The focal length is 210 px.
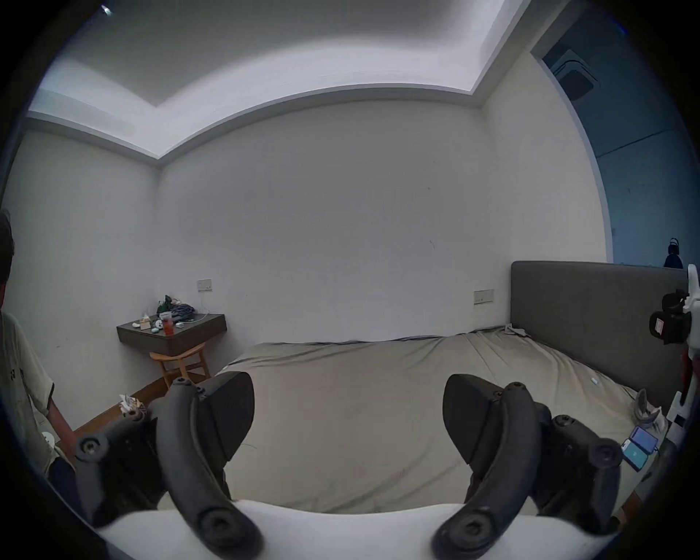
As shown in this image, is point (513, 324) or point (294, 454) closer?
point (294, 454)

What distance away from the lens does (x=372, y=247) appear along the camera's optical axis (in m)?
1.355

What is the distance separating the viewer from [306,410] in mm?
716

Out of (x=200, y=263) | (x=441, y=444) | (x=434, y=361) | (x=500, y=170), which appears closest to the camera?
(x=441, y=444)

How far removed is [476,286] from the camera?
4.312 ft

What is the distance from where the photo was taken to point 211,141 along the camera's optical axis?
137.4 centimetres

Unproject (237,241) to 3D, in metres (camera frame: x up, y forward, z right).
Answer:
(0.303, 1.431, -0.866)

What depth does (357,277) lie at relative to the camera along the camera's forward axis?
1382mm

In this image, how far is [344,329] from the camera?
4.658ft

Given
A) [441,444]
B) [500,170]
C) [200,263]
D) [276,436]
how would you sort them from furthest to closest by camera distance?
[200,263] > [500,170] > [276,436] > [441,444]

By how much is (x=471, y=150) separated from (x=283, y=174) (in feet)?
4.733

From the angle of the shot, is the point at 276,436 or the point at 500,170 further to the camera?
the point at 500,170

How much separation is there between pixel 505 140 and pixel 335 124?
1.320 meters

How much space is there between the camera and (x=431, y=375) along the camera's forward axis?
895mm

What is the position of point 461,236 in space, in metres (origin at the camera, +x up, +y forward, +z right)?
(0.309, 1.290, 0.768)

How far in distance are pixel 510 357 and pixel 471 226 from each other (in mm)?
899

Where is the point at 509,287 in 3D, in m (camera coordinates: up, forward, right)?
(-0.053, 1.280, 1.211)

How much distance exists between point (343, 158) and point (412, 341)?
4.511ft

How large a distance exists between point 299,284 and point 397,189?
944mm

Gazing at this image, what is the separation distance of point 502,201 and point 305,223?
1.484 meters

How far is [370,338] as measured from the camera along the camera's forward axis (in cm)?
141.1

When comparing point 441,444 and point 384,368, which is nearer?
point 441,444

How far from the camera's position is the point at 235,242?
1433mm
